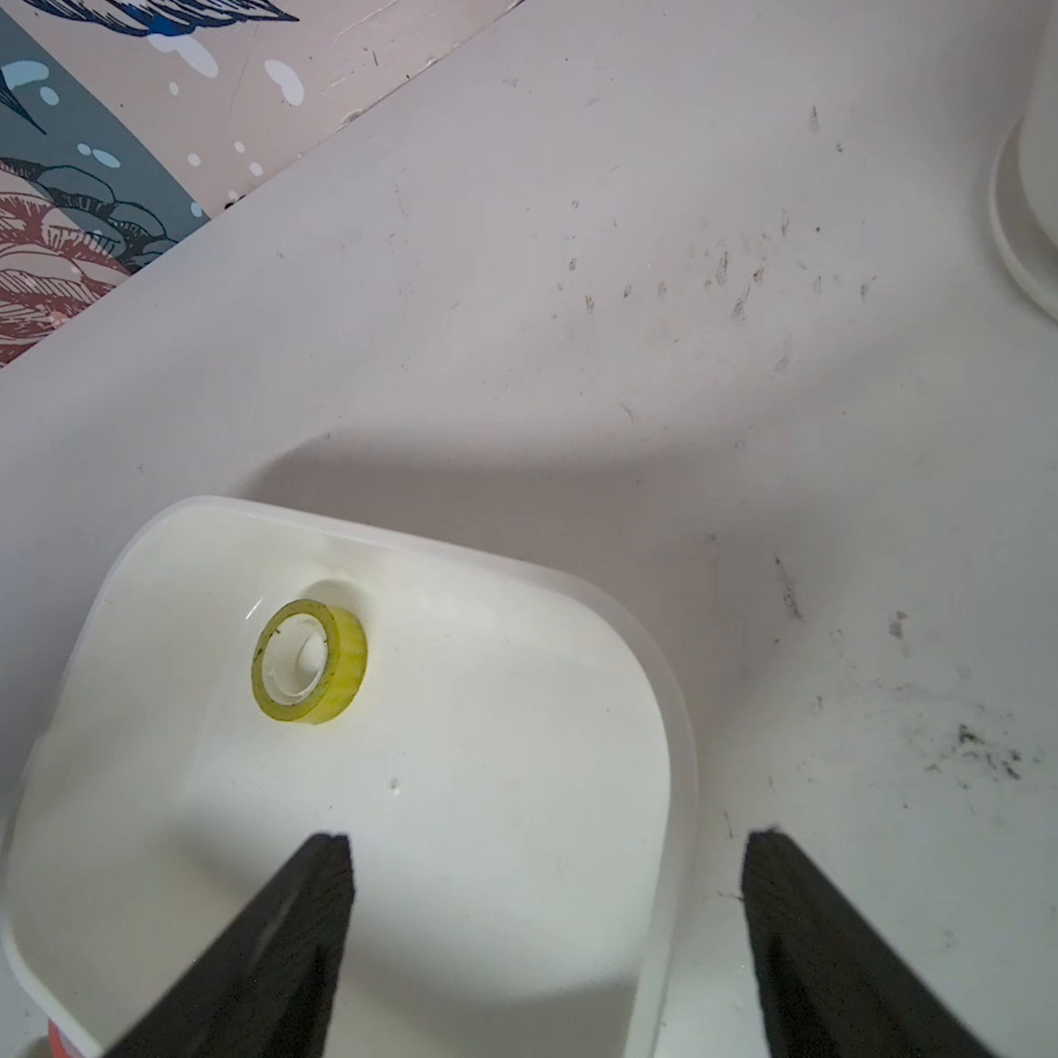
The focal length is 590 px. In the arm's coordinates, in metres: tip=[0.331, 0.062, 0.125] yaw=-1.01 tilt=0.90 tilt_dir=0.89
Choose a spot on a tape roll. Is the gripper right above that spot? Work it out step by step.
Tape roll: at (312, 648)
Going straight down, the gripper lands at: (677, 817)
Error right in the image ~ -0.160 m
Error up in the image ~ 0.061 m
Image right, in the arm's axes = (cos(yaw), sin(yaw)) = (cos(-1.01), sin(-1.01)) = (0.532, -0.847)
Image up, in the arm's axes = (-sin(yaw), cos(yaw)) = (0.847, 0.532)
Move = error right * image right + error up * image up = -0.160 * (0.532, -0.847) + 0.061 * (0.847, 0.532) = (-0.033, 0.168) m
New position = tip + move = (0.331, 0.062) + (-0.033, 0.168) = (0.298, 0.230) m
Distance to move = sqrt((-0.033)**2 + 0.168**2) = 0.171 m
Lined up (within 0.02 m)? 0.171 >= 0.02, so no
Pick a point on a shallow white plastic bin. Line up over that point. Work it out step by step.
Shallow white plastic bin: at (500, 773)
Going straight down, the gripper lands at: (677, 817)
Error right in the image ~ -0.064 m
Error up in the image ~ 0.012 m
Image right, in the arm's axes = (cos(yaw), sin(yaw)) = (cos(-1.01), sin(-1.01)) = (0.532, -0.847)
Image up, in the arm's axes = (-sin(yaw), cos(yaw)) = (0.847, 0.532)
Move = error right * image right + error up * image up = -0.064 * (0.532, -0.847) + 0.012 * (0.847, 0.532) = (-0.024, 0.061) m
New position = tip + move = (0.331, 0.062) + (-0.024, 0.061) = (0.307, 0.123) m
Distance to move = sqrt((-0.024)**2 + 0.061**2) = 0.066 m
Lined up before the move (within 0.02 m)? 0.066 >= 0.02, so no
